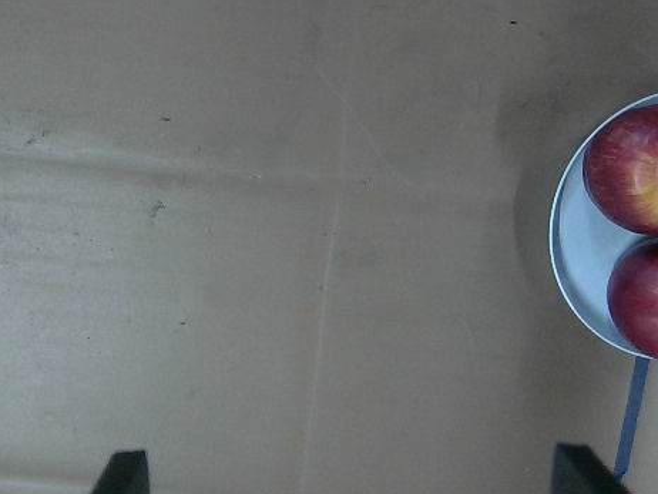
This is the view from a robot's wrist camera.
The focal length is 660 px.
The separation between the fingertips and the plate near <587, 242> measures 352 mm.
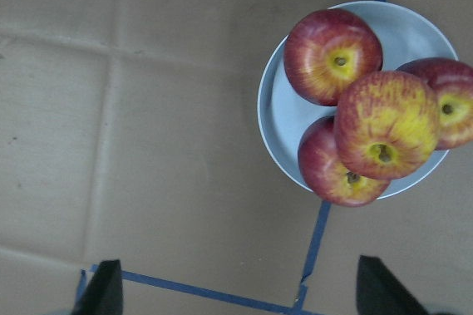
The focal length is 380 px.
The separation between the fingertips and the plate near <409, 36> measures 283 mm.
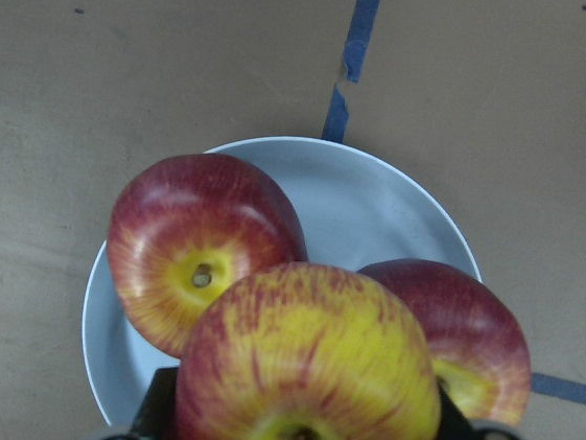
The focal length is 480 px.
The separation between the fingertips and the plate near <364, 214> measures 94 mm.
